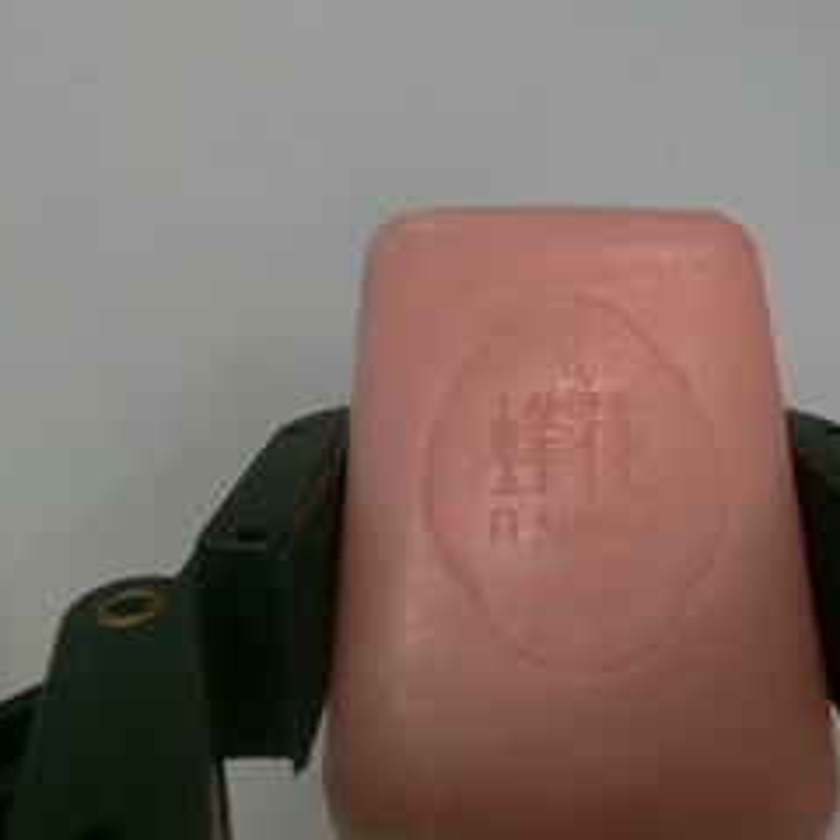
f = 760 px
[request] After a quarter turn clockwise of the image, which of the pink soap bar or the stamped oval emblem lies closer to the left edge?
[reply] the pink soap bar
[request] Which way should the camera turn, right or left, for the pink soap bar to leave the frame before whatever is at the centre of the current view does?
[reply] left
